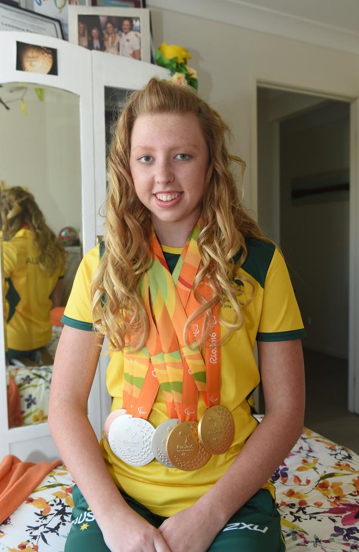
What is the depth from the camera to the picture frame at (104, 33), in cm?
225.2
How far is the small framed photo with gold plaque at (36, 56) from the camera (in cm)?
197.7
